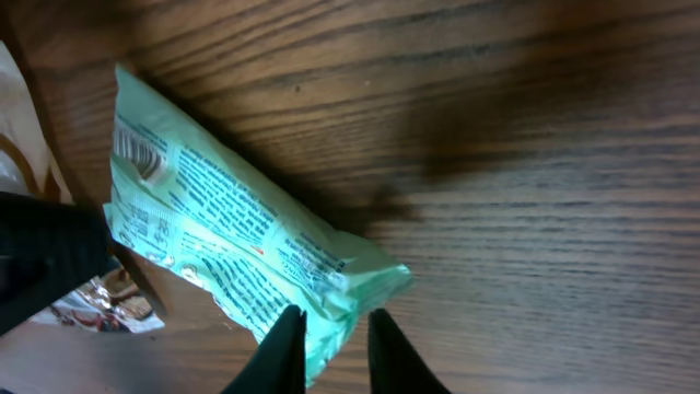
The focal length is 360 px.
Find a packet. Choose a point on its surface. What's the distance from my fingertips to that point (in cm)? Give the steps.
Where the fingertips would meet: at (346, 325), depth ≈ 9.5 cm
Packet: at (198, 212), depth ≈ 12.4 cm
Ahead = object depth − fingertip depth = 12.4 − 9.5 = 2.9 cm
Right of the fingertips ≈ -5.2 cm
Down from the fingertips ≈ -2.9 cm
Total distance = √(ahead² + right² + down²) = √(2.9² + (-5.2)² + (-2.9)²) = 6.6 cm
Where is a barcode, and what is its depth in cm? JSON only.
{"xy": [132, 148], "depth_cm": 12.7}
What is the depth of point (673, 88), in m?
0.078
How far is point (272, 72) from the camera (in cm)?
11.5
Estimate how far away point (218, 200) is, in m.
0.119
